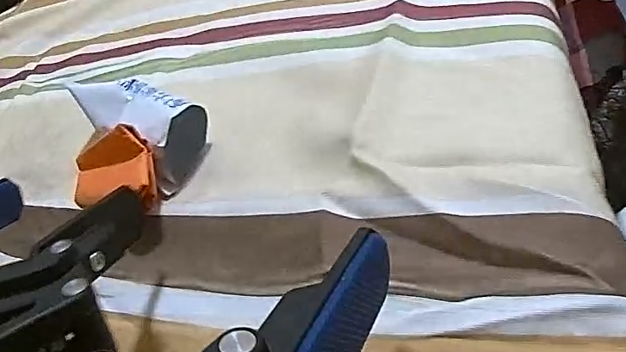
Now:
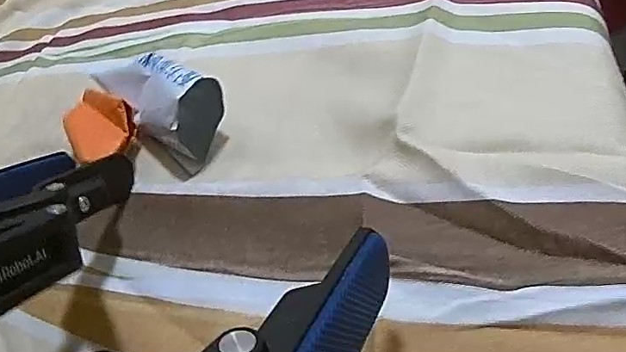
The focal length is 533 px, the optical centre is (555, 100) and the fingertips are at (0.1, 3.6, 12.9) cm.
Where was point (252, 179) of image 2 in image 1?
[221, 199]
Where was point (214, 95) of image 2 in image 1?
[200, 120]
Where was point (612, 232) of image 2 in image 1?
[557, 242]
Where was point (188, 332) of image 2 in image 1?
[165, 346]
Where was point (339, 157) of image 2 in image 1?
[300, 175]
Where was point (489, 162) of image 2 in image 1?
[441, 176]
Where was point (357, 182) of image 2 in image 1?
[316, 200]
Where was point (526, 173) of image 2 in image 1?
[476, 186]
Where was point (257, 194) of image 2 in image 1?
[225, 214]
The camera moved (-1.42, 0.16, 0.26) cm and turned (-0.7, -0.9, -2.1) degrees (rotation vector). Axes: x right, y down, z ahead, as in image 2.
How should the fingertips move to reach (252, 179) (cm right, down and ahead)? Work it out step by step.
Match in image 1: (221, 199)
Lens distortion: too large to triangulate
Depth by eye ≈ 16.5 cm
Right of the camera ≈ -10.7 cm
Down from the camera ≈ 2.8 cm
Offset = (right, down, depth) − fingertips = (-10.7, 2.8, 16.5) − (0.1, 3.6, 12.9) = (-10.8, -0.8, 3.6) cm
Would the fingertips close on that exact spot? no
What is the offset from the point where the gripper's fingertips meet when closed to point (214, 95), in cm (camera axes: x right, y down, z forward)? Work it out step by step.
Match in image 1: (200, 120)
Lens distortion: too large to triangulate
Depth by eye ≈ 17.4 cm
Right of the camera ≈ -13.1 cm
Down from the camera ≈ -0.2 cm
Offset = (right, down, depth) − fingertips = (-13.1, -0.2, 17.4) − (0.1, 3.6, 12.9) = (-13.2, -3.8, 4.5) cm
Would the fingertips close on that exact spot? no
